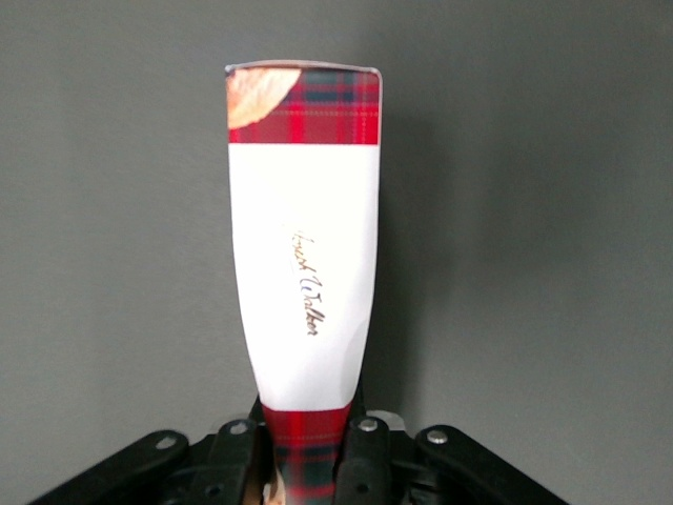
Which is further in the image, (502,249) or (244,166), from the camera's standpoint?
(502,249)

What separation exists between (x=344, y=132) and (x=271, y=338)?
2.28 inches

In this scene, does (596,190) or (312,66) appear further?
(596,190)

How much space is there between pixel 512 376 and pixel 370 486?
0.12m

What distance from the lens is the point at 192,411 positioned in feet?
0.63

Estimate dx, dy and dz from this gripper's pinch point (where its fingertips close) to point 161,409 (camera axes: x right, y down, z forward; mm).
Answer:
(-73, 20, 30)

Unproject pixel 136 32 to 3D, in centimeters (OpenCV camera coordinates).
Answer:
(-7.8, -8.6, 15.5)

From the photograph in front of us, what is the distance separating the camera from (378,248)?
169mm

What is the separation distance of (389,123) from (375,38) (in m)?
0.03

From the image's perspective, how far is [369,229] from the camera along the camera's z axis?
109mm

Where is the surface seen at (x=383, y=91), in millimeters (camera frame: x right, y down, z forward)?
(17, -64, 155)

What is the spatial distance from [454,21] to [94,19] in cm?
13.6

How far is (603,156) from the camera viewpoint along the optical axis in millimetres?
155

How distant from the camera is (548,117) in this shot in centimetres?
15.3

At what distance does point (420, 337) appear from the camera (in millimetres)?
178

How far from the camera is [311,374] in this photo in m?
0.11

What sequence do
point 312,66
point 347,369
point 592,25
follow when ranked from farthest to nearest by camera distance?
point 592,25 → point 347,369 → point 312,66

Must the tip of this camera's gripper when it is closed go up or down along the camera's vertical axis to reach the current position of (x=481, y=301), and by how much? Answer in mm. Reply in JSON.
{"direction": "up", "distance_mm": 34}

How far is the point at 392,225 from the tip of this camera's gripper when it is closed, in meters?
0.07

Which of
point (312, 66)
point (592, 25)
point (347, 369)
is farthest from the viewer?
point (592, 25)

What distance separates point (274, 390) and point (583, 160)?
141 millimetres

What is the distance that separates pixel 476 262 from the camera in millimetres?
168

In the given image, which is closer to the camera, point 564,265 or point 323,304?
point 323,304

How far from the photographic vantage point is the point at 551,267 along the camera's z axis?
0.17m

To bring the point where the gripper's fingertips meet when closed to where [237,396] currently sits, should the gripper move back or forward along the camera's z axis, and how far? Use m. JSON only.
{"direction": "forward", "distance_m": 0.026}

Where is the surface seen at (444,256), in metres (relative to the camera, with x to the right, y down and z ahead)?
(0.043, -0.001, 0.168)

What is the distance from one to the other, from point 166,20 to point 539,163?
0.15 meters
